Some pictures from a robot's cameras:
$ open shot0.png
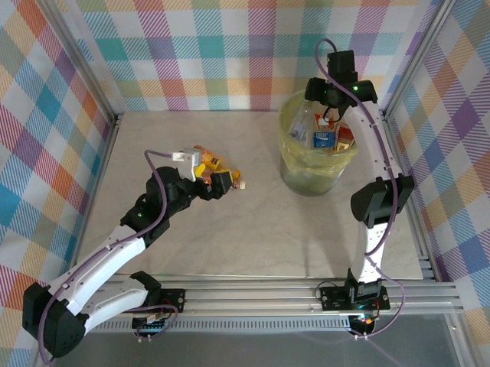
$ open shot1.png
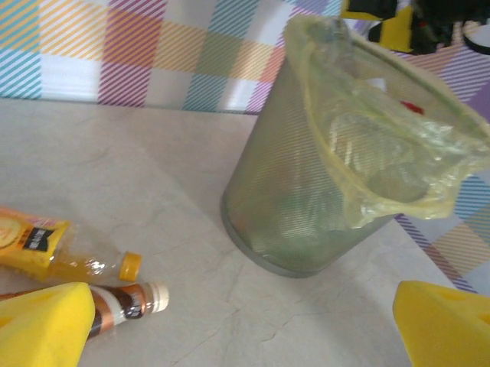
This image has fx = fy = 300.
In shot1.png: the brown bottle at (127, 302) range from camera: 29.2 centimeters
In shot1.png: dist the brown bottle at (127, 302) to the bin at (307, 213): 21.8 centimeters
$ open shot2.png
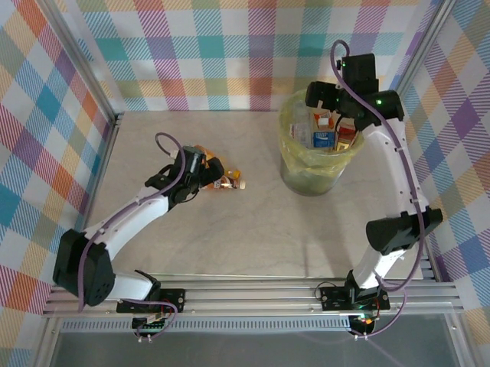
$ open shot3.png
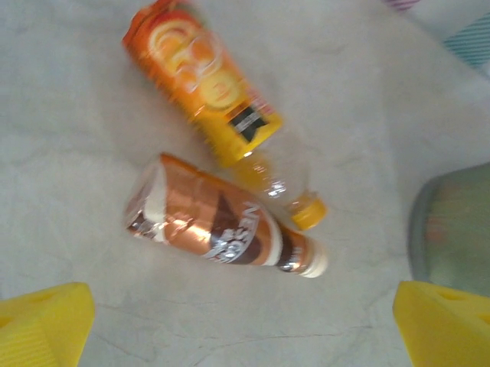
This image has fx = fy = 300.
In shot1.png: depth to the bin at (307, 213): 36.0 centimeters
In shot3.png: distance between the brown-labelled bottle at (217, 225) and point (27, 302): 12.2 centimeters
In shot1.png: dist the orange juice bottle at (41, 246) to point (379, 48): 50.2 centimeters
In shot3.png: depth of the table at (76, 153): 22.0 centimeters
